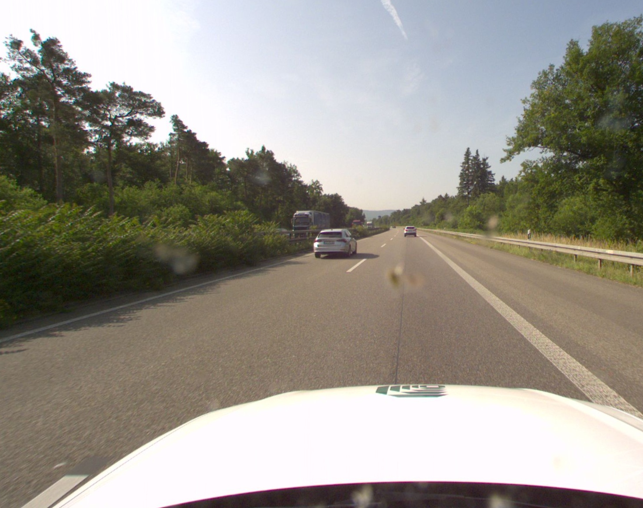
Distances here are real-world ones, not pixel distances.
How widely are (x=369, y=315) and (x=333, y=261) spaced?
39.8ft

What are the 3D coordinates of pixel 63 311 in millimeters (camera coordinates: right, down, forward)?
(-4717, 1044, 9276)

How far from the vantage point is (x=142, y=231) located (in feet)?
38.9

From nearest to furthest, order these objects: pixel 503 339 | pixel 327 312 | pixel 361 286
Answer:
1. pixel 503 339
2. pixel 327 312
3. pixel 361 286

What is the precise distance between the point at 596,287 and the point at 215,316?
8656mm

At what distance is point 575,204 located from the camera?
145ft

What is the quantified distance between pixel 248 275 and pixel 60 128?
1455 inches

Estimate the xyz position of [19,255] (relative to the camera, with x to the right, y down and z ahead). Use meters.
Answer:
(-4.98, -0.01, 8.41)

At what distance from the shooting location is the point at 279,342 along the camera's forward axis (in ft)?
19.9

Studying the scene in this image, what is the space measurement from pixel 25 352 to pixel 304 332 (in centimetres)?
344

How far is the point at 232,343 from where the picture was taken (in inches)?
242

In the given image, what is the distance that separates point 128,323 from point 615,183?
108 ft

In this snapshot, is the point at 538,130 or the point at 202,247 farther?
the point at 538,130

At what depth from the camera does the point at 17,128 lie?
184 feet

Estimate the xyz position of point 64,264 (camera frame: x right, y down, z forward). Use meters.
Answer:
(-4.73, 0.16, 9.25)

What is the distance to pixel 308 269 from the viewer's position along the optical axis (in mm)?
16536

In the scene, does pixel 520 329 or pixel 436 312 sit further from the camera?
pixel 436 312

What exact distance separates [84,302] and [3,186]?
37.4m

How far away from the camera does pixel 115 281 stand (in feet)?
34.0

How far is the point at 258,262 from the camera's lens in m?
18.5

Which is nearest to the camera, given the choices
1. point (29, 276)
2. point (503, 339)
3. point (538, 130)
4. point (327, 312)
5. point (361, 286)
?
point (503, 339)

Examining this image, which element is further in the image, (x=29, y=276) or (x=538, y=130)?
(x=538, y=130)

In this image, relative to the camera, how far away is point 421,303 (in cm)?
837
